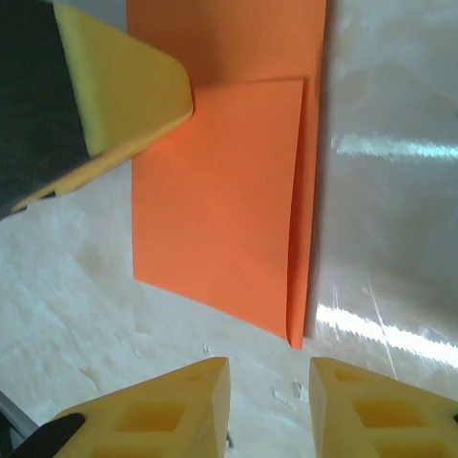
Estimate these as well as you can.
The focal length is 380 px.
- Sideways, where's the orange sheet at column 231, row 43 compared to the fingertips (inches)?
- 0.5 in left
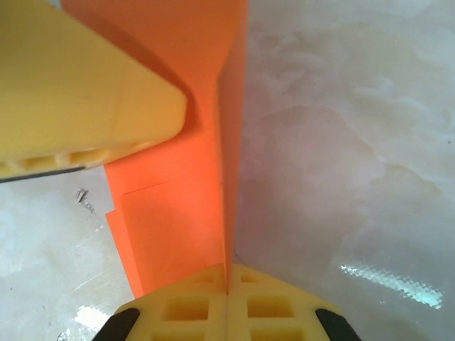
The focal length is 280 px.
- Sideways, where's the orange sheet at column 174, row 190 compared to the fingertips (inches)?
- 0.8 in left
